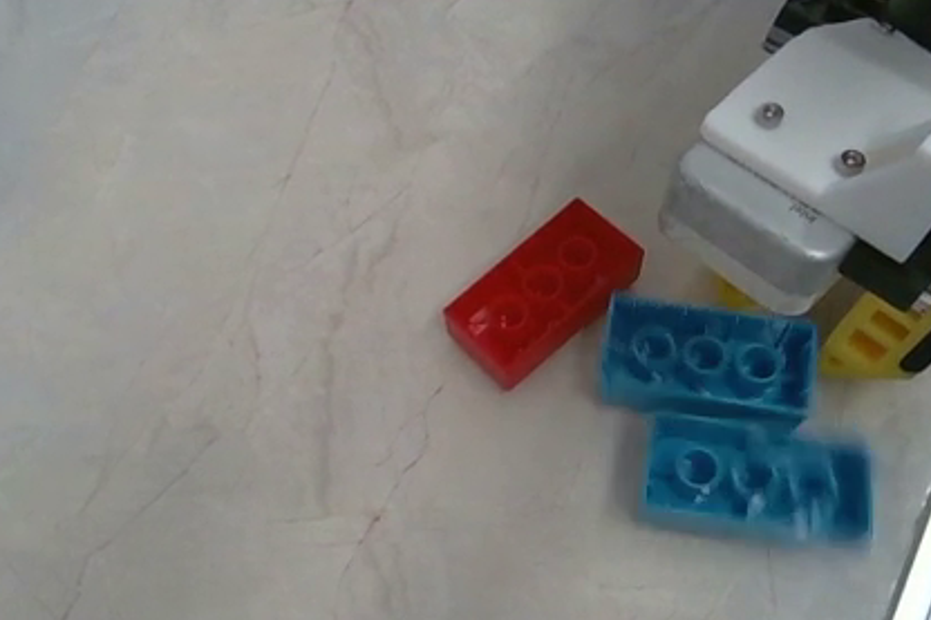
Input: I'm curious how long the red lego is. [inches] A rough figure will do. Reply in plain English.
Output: Maybe 3 inches.
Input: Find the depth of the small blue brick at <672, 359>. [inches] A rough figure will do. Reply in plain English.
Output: 11 inches.
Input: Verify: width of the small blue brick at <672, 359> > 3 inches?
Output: no
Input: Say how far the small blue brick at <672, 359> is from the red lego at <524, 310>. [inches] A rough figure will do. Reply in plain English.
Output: Around 2 inches.
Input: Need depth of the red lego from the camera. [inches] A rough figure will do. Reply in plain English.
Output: It's 12 inches away.
